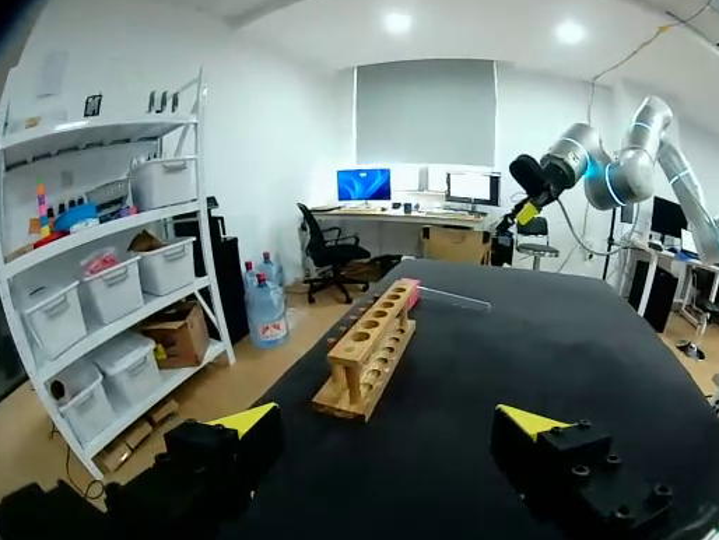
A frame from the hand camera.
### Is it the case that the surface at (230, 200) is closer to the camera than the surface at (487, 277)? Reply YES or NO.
NO

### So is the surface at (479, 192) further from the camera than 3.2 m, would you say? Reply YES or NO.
NO

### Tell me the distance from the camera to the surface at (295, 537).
0.16 m

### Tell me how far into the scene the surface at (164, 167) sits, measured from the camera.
1.11 m

